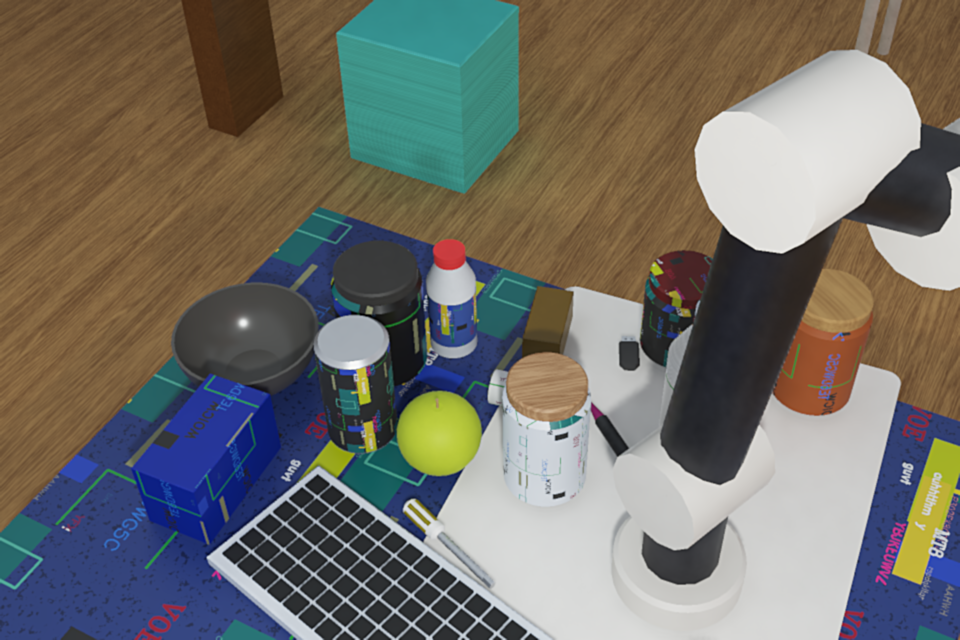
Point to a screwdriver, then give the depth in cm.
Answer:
(439, 534), 102.6 cm

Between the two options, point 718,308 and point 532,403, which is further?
point 532,403

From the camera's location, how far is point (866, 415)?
1128mm

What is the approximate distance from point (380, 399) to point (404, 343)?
8.1 centimetres

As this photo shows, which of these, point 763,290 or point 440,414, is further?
point 440,414

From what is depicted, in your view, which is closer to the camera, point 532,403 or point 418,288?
point 532,403

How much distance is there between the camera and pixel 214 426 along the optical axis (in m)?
1.037

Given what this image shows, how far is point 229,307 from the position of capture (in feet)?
3.944

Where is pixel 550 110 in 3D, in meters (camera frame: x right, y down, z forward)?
(0.167, -0.495, 2.821)

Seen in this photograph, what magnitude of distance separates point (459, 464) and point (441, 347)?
0.552 ft

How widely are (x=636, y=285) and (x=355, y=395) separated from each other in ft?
4.603

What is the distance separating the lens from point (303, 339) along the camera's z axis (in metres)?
1.187

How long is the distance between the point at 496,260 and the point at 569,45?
84.0 cm

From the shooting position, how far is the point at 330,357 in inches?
40.51

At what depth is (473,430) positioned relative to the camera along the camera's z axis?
1.055 m

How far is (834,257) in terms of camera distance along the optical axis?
2428 mm

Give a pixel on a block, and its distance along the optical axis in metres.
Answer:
(548, 322), 1.172 metres

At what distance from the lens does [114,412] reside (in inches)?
85.26

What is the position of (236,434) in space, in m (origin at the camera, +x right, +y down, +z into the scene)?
(-0.210, 0.099, 1.030)
